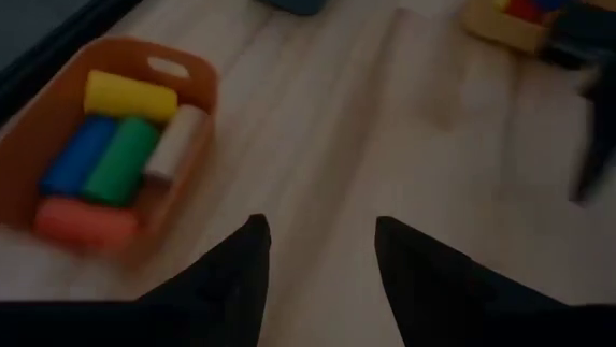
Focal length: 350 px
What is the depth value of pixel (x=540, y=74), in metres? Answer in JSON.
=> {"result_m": 0.355}
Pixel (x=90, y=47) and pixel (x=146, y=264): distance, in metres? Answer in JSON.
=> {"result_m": 0.154}
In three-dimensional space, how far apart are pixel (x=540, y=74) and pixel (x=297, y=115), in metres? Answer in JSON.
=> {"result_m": 0.254}
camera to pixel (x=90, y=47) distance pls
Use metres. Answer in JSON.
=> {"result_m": 0.234}
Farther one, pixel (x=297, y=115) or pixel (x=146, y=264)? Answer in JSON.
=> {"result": "pixel (x=297, y=115)"}
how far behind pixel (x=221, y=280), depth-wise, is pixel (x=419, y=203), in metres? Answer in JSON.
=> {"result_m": 0.206}
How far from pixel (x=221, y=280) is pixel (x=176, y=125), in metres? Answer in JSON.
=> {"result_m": 0.200}
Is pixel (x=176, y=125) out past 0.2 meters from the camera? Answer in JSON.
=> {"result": true}
